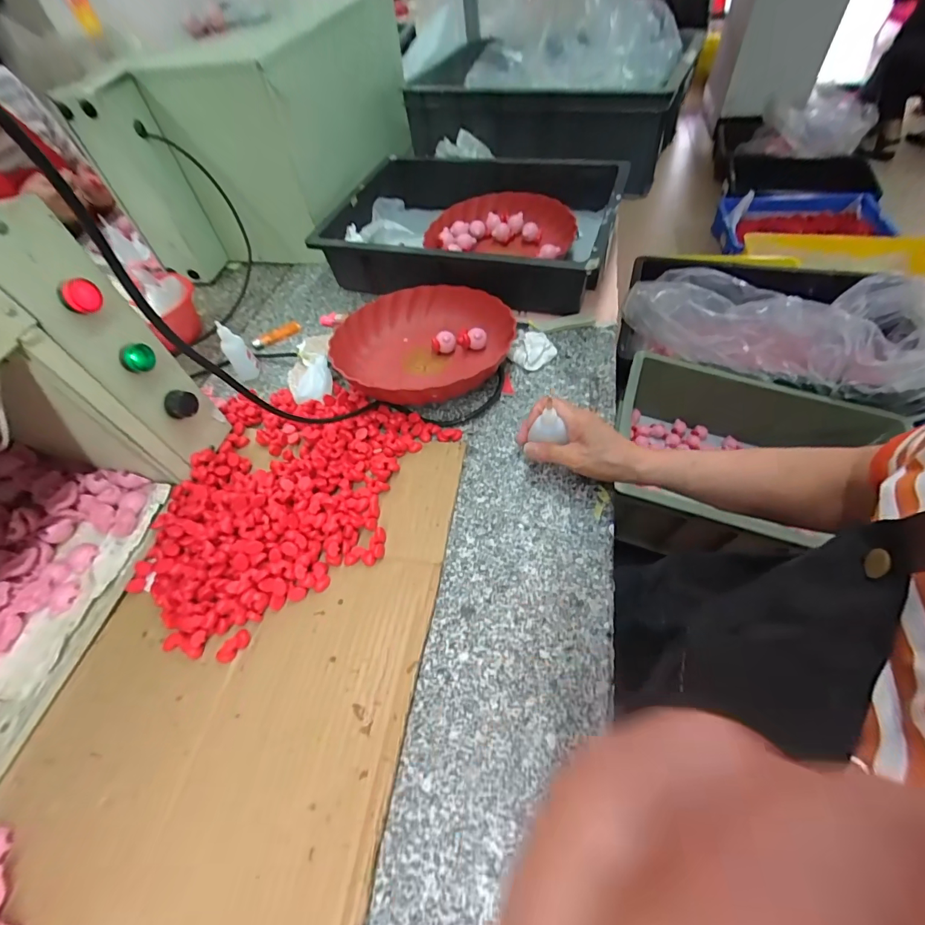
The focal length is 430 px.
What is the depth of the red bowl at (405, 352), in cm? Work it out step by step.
Edge pixels: (329, 343), (512, 343)
Physical size ≈ 25.0 cm
Apparent size = 512 - 329 = 183 px
Depth = focal length * physical size / apparent size = 430 * 25.0 / 183 = 58.7 cm
